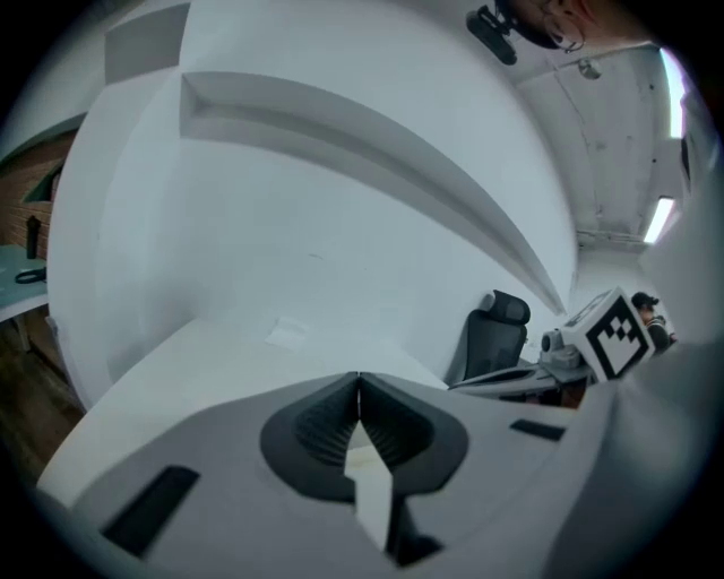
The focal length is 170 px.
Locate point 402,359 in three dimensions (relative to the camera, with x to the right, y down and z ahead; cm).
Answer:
(15.0, 25.9, 60.0)

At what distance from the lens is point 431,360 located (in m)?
0.82

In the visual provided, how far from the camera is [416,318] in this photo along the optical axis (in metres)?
0.72

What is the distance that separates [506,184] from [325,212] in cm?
83.0

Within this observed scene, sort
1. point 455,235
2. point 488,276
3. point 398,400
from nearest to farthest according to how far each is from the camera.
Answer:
1. point 398,400
2. point 455,235
3. point 488,276

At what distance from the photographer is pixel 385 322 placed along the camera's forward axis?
2.163 ft

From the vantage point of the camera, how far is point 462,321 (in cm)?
85.5

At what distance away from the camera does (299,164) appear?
1.455 feet

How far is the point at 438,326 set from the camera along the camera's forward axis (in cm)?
78.4

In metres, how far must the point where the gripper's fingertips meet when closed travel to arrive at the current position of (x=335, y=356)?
0.43

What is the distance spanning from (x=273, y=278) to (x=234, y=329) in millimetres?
204

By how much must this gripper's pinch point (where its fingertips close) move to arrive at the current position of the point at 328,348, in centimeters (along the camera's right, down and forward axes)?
(-11.7, 14.1, 42.6)

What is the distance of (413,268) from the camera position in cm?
66.1

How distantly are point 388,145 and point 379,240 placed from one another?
341 millimetres

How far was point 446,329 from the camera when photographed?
81.3 cm

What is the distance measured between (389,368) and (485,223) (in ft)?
2.99

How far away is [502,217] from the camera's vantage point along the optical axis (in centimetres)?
66.1

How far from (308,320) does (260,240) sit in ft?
0.96

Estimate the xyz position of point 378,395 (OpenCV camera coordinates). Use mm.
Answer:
(8, 53, 77)

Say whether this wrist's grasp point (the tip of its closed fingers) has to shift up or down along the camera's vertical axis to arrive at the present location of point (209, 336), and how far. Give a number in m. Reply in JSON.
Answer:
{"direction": "down", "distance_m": 0.076}

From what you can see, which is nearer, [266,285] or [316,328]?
[266,285]

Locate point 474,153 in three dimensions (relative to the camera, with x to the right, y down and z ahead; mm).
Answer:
(434, -527, 480)

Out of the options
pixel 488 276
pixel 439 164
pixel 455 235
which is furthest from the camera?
pixel 488 276

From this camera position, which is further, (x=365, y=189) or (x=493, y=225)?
(x=493, y=225)

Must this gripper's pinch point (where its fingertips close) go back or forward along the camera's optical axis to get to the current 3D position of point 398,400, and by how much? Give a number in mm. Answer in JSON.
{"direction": "back", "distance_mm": 46}

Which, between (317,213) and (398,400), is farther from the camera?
(317,213)

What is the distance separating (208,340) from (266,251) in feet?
0.98
